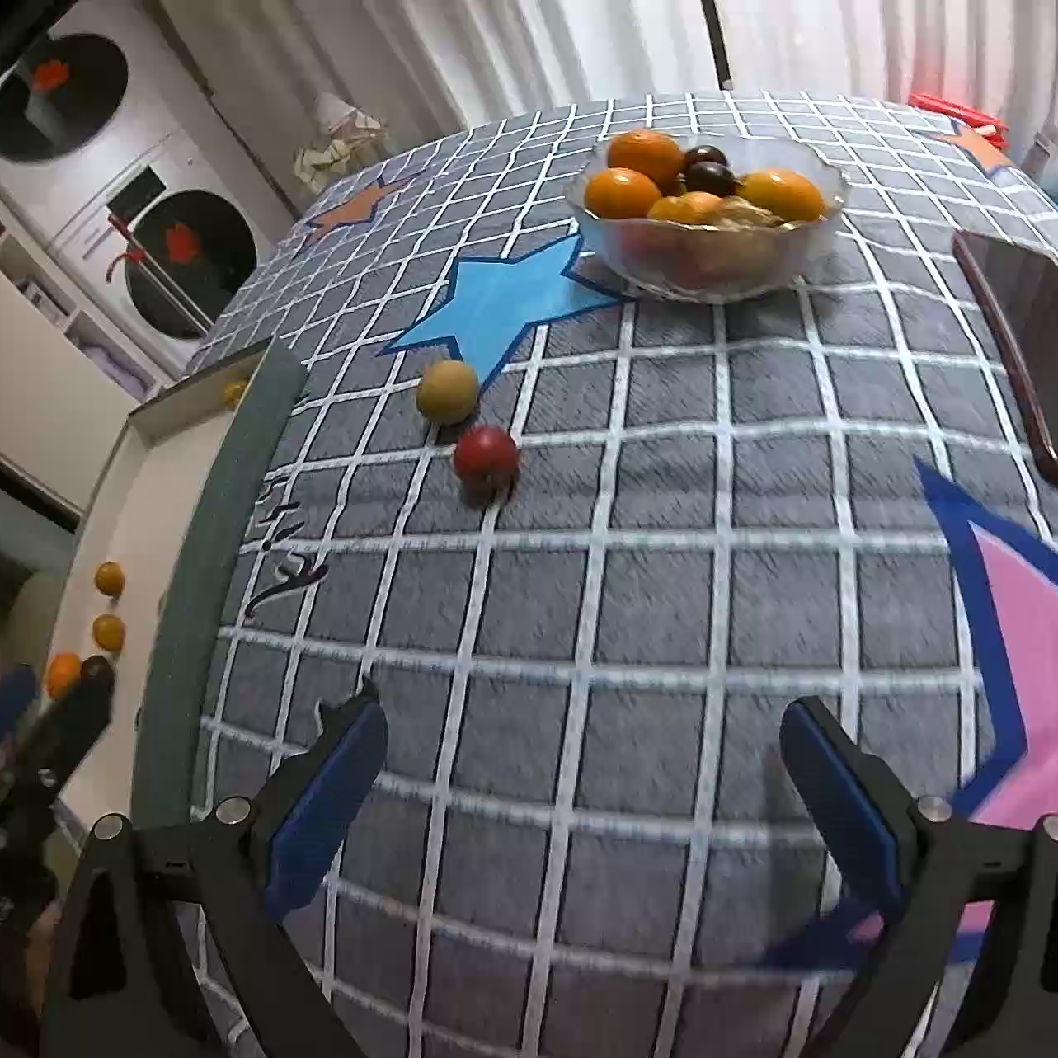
[request] Find the true width of the red fruit at (486,452). Measure in cm. Round it. Say it as you would aloud.
[reply] Two centimetres.
